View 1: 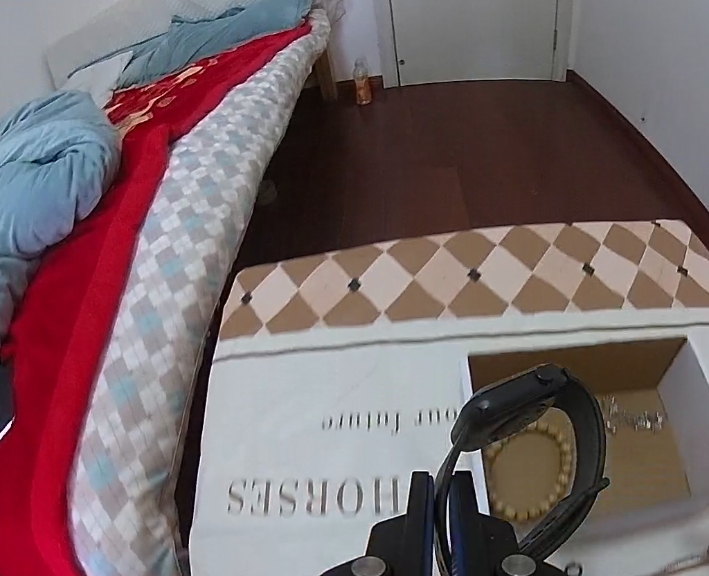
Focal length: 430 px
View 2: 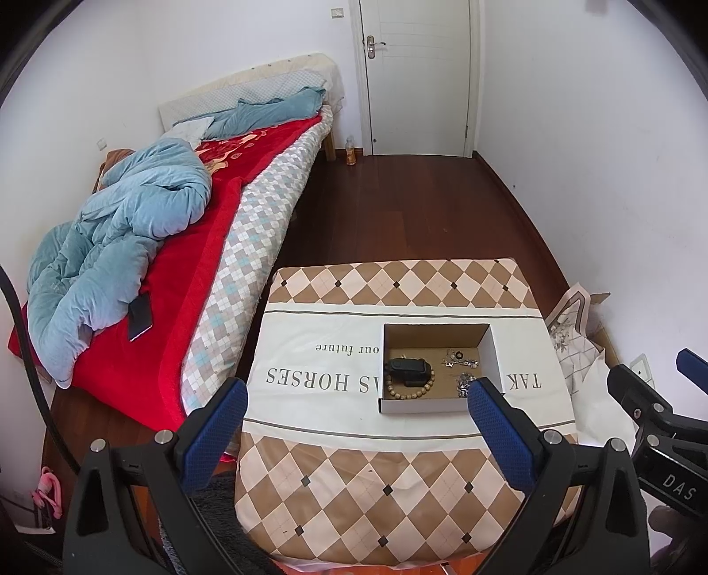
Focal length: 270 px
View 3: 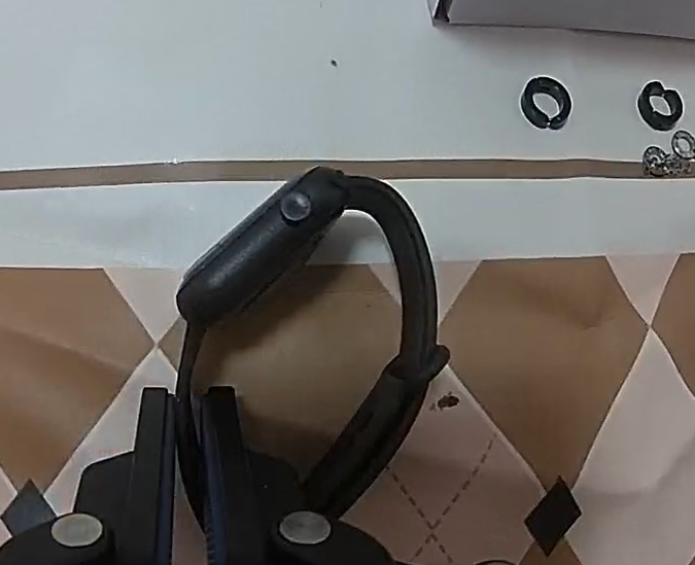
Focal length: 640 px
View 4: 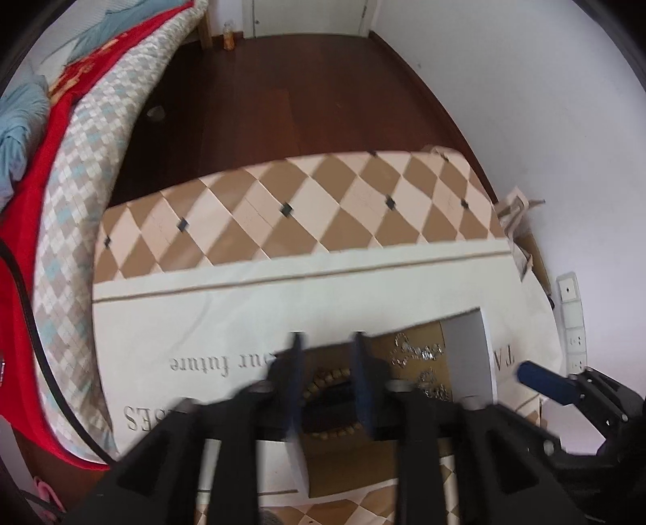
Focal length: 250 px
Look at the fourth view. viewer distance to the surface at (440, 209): 28.6 centimeters
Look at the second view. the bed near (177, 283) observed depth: 53.4 centimeters
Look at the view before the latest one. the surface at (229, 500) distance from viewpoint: 8.5 centimeters
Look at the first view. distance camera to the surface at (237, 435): 34.2 centimeters
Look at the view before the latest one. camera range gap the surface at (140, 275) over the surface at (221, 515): 5.2 centimeters
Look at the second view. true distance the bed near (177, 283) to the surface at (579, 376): 112.1 centimeters
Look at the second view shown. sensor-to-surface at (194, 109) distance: 151.6 centimeters
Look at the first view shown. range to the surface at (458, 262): 42.6 centimeters
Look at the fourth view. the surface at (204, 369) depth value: 20.7 centimeters
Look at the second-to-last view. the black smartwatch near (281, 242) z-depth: 12.2 centimeters
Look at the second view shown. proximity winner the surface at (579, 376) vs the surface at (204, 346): the surface at (204, 346)
